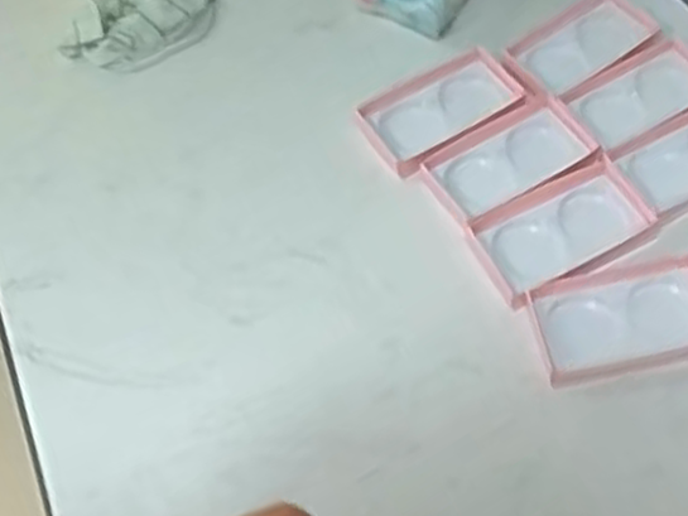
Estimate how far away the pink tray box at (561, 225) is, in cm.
75.2
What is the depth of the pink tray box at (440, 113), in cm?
84.5
